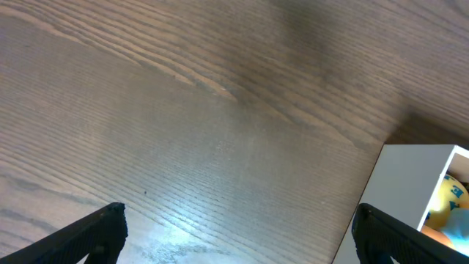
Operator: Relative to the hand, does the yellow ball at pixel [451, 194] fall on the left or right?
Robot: Right
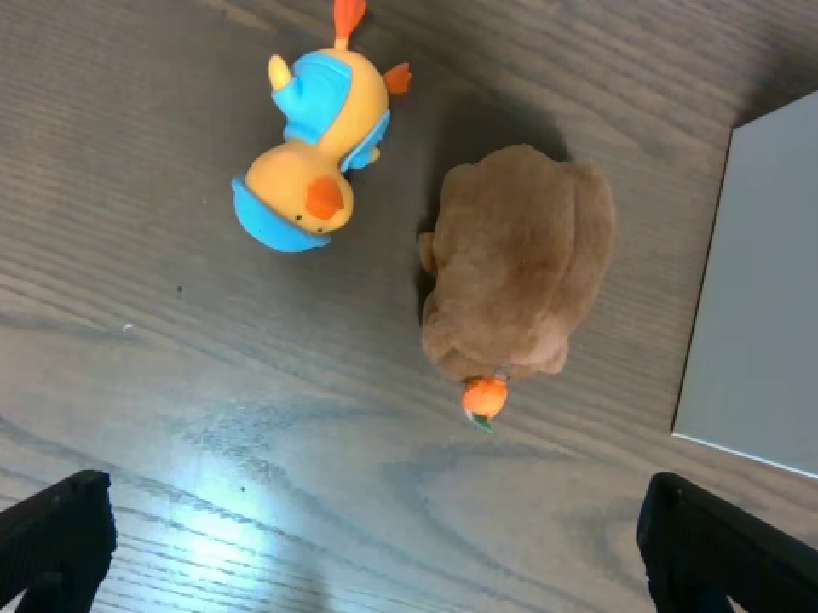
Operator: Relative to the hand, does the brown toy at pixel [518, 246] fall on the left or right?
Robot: Right
